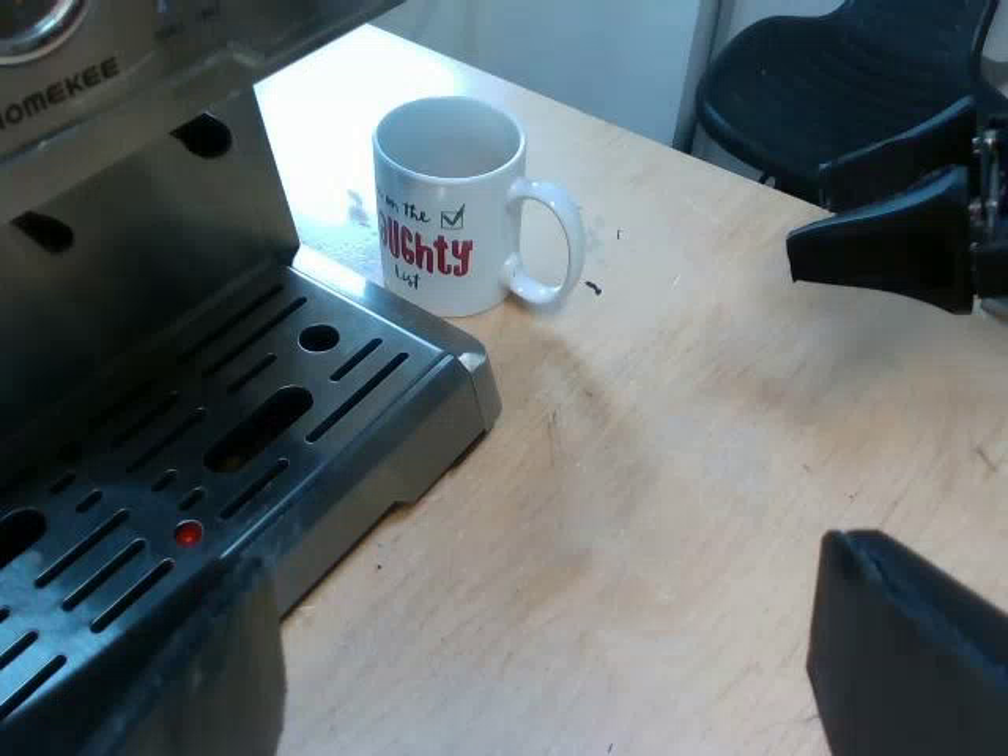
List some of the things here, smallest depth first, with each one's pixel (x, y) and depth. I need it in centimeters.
silver espresso machine: [197, 427], 40.5 cm
white mug: [452, 186], 47.2 cm
black chair: [856, 103], 108.5 cm

